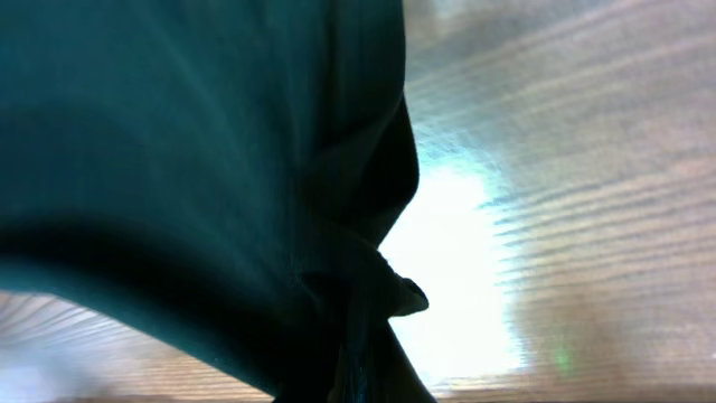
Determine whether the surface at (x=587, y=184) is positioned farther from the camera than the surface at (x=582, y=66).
Yes

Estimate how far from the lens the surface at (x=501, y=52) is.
6.3 in

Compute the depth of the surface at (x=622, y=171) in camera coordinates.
7.0 in

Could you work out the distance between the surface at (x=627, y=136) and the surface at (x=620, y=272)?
3.5 in

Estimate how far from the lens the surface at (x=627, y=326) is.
9.1 in

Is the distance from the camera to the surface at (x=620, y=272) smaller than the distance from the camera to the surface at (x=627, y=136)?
No

